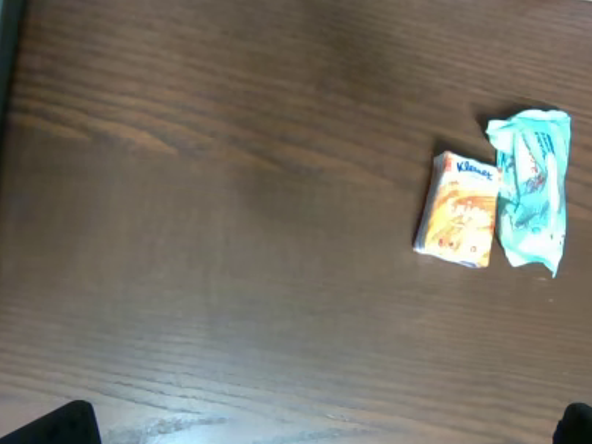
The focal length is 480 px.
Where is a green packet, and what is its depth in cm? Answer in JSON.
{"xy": [529, 138], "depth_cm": 33.6}
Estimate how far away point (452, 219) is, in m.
0.33
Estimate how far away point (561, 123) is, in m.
0.35
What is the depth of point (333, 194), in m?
0.35
